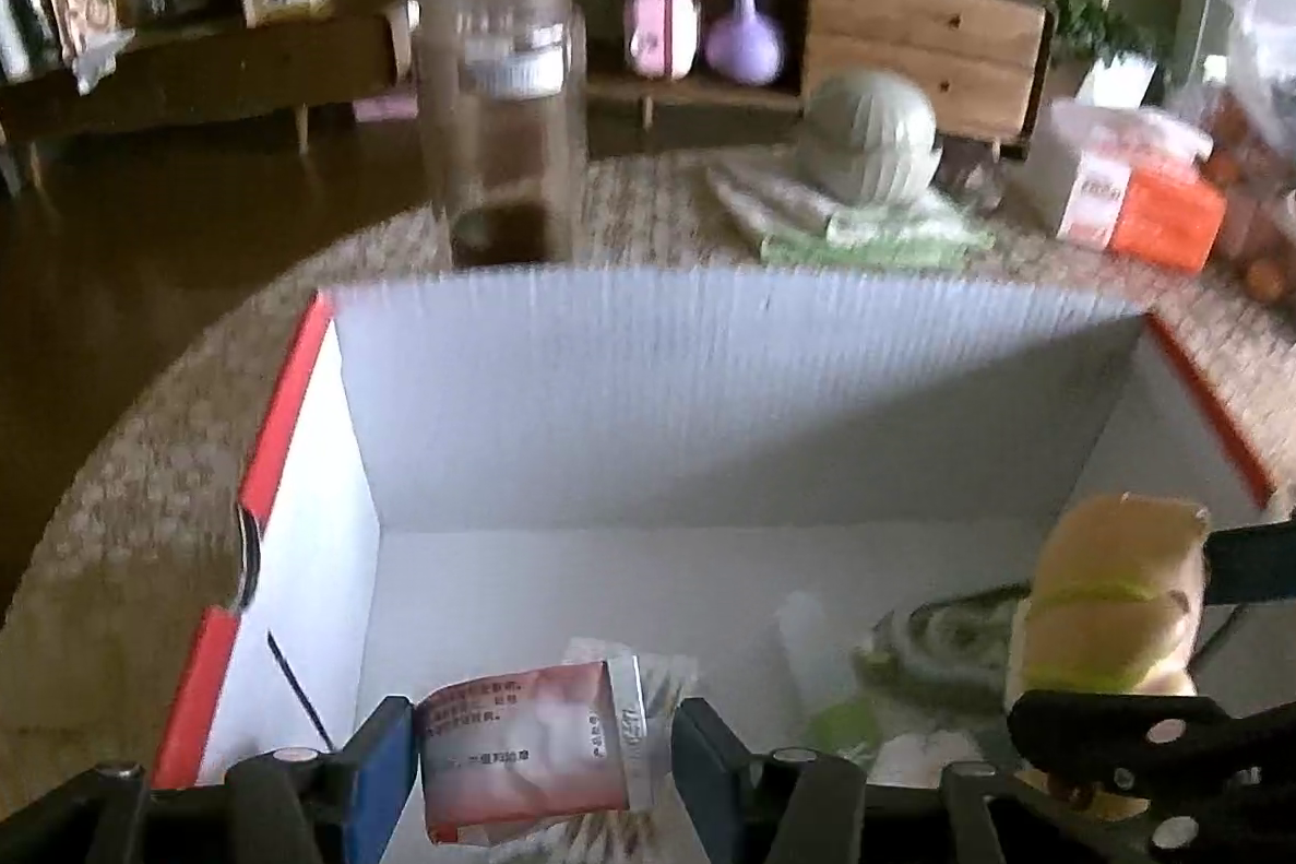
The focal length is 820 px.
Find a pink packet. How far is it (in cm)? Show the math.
Position in the image: (555, 741)
Edges: (422, 772), (646, 734)
Size in the image = √((646 - 422)² + (772 - 734)²) = 227 px
Physical size ≈ 4.1 cm
Distance from the camera = focal length · physical size / size in the image = 820 · 4.1 / 227 = 14.8 cm
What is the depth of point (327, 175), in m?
1.652
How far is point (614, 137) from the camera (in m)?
1.600
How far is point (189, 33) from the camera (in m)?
1.491
